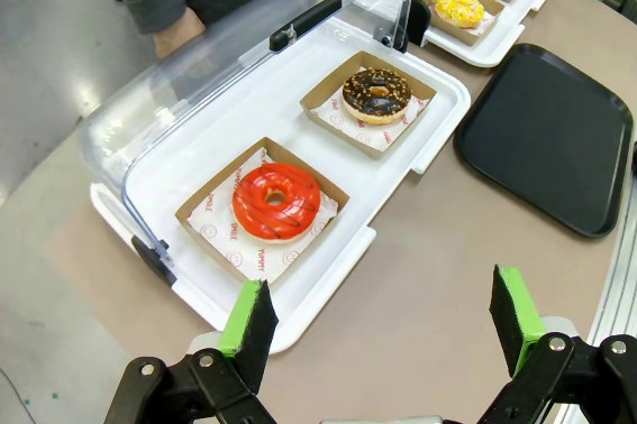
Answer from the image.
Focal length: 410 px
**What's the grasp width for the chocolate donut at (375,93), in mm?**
The real width of the chocolate donut at (375,93) is roughly 92 millimeters.

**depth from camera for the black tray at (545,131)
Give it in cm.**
From where the picture was taken, the black tray at (545,131) is about 59.0 centimeters away.

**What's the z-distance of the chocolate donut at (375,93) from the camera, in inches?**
Looking through the camera, the chocolate donut at (375,93) is about 21.5 inches away.

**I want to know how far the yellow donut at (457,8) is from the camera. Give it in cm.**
From where the picture was taken, the yellow donut at (457,8) is about 68.5 centimeters away.

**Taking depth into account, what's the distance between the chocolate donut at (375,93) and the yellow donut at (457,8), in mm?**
The direct distance between the chocolate donut at (375,93) and the yellow donut at (457,8) works out to 278 millimeters.

